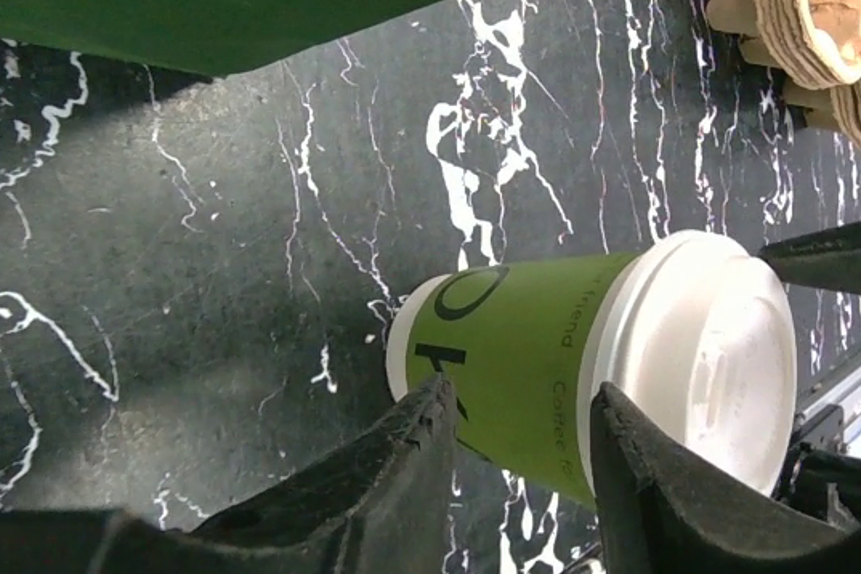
**Question:** For the next grasp on the white lid near <696, 358>, shift left or shift right?
**Answer:** Right.

**Question:** For the next grasp on the green paper cup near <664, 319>, shift left or shift right?
**Answer:** Right.

**Question:** Quick check: fingertips to the green paper cup, along the approach axis, how far? (in cm) A rough figure will do.
**Answer:** ~2 cm.

